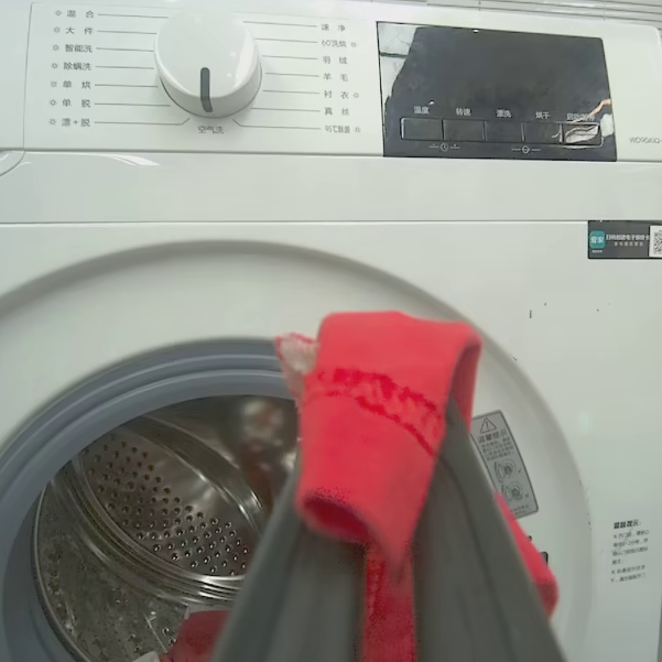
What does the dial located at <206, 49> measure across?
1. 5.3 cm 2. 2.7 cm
1

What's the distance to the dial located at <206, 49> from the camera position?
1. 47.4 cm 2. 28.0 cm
2

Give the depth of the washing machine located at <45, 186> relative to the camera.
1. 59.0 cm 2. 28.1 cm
2

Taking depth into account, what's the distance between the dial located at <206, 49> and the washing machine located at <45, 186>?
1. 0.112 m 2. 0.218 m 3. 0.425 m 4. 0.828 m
1

